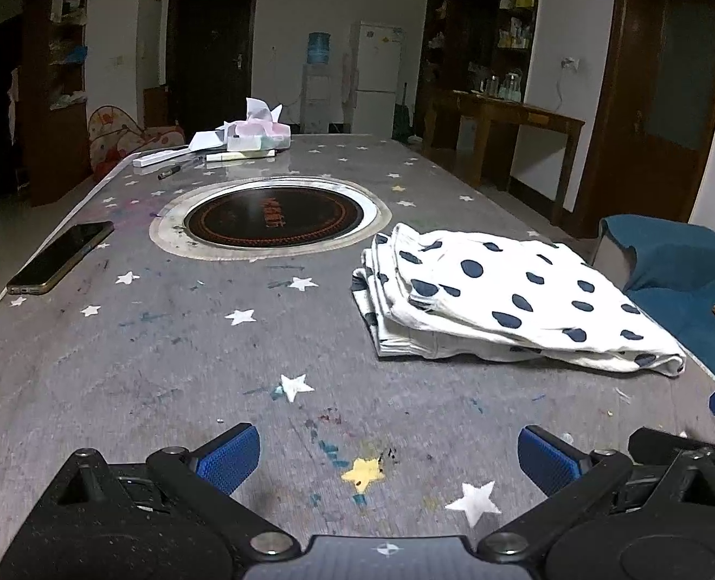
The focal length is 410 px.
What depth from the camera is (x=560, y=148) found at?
242.5 centimetres

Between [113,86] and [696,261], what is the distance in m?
4.639

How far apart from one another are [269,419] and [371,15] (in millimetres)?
5172

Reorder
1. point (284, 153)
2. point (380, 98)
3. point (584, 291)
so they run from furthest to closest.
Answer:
point (380, 98), point (284, 153), point (584, 291)

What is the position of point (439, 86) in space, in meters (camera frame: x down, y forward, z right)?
(-2.405, 4.231, 0.910)

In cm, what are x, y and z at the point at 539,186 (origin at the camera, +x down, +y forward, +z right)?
(-80.3, 271.8, 133.3)

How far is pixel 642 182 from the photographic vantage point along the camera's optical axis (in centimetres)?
198.5

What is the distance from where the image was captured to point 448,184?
67.6cm

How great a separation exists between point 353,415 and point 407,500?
0.064 m

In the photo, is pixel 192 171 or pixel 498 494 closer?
pixel 498 494

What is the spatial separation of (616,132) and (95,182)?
164.73 inches

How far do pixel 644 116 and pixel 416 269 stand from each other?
2.606 metres

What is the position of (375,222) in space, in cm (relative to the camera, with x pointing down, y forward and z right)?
(-8.5, 50.3, 2.2)

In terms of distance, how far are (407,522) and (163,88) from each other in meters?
4.770

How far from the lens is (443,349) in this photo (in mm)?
266

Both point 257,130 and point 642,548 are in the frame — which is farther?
point 257,130

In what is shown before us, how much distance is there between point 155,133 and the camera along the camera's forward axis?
330.5 cm

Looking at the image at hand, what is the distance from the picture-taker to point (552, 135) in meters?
2.488

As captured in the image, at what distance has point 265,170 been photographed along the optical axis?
701 mm

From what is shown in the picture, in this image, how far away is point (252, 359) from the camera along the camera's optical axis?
0.267 m

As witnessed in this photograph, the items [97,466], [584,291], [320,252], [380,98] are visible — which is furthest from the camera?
[380,98]

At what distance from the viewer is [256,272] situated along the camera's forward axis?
0.372m

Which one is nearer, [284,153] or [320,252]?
[320,252]
